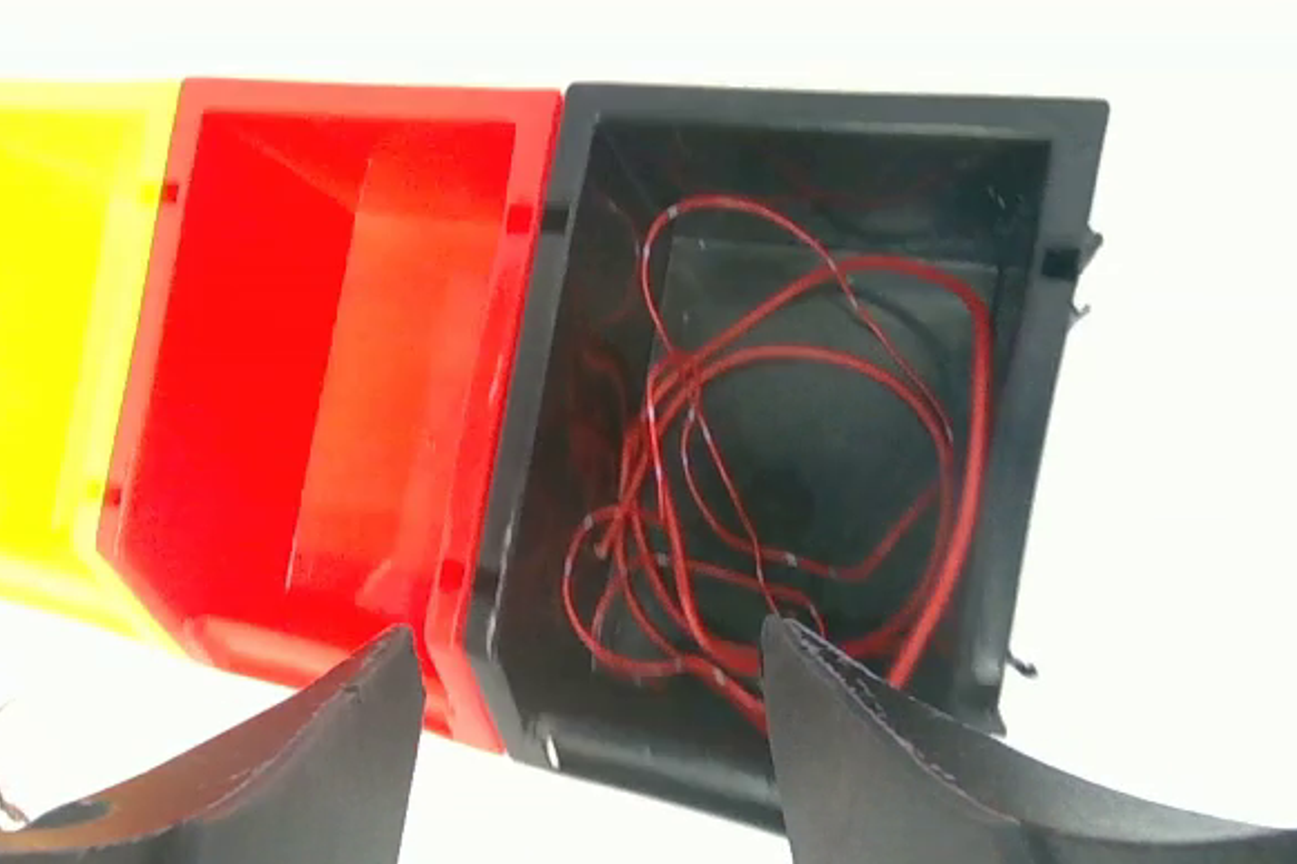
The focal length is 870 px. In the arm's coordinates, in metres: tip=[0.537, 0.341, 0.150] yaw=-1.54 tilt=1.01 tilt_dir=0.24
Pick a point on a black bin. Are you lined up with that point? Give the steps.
Black bin: at (969, 188)
Going straight down, the gripper lands at: (721, 625)
Offset right in the picture ≈ 0.071 m
Offset up in the picture ≈ 0.106 m
Picture right, in the arm's axes = (cos(yaw), sin(yaw)) = (cos(-1.54), sin(-1.54)) = (0.031, -1.000)
Picture up, in the arm's axes = (-sin(yaw), cos(yaw)) = (1.000, 0.031)
Move = offset right · picture right + offset up · picture up = 0.071 · (0.031, -1.000) + 0.106 · (1.000, 0.031) = (0.108, -0.068) m
New position = tip + move = (0.537, 0.341) + (0.108, -0.068) = (0.645, 0.273) m
Length of the move = √(0.108² + (-0.068)²) = 0.128 m
Lined up (within 0.02 m)? 0.128 ≥ 0.02, so no
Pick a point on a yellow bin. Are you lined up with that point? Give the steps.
Yellow bin: at (23, 184)
Going straight down, the gripper lands at: (721, 625)
Offset right in the picture ≈ -0.251 m
Offset up in the picture ≈ 0.164 m
Picture right, in the arm's axes = (cos(yaw), sin(yaw)) = (cos(-1.54), sin(-1.54)) = (0.031, -1.000)
Picture up, in the arm's axes = (-sin(yaw), cos(yaw)) = (1.000, 0.031)
Move = offset right · picture right + offset up · picture up = -0.251 · (0.031, -1.000) + 0.164 · (1.000, 0.031) = (0.156, 0.256) m
New position = tip + move = (0.537, 0.341) + (0.156, 0.256) = (0.693, 0.597) m
Length of the move = √(0.156² + 0.256²) = 0.300 m
Lined up (within 0.02 m)? 0.300 ≥ 0.02, so no
